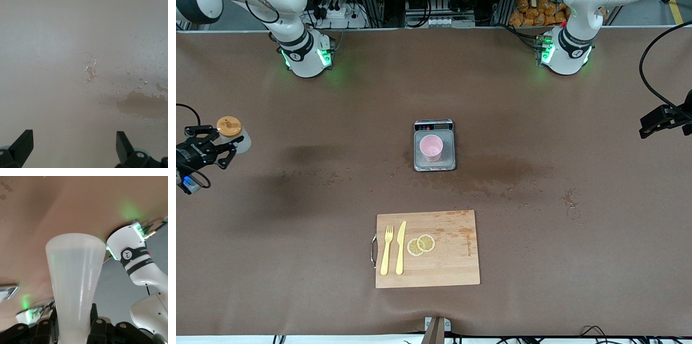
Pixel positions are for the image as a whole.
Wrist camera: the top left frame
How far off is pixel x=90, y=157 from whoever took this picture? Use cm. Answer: Approximately 64.6 centimeters
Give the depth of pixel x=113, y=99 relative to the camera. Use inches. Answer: Approximately 23.5 inches
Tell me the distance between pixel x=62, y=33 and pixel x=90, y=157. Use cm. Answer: Approximately 55.9 centimeters
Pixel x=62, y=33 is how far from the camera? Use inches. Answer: Approximately 21.9 inches
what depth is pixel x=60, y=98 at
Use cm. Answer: Approximately 60.2 centimeters
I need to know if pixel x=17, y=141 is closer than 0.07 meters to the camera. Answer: No
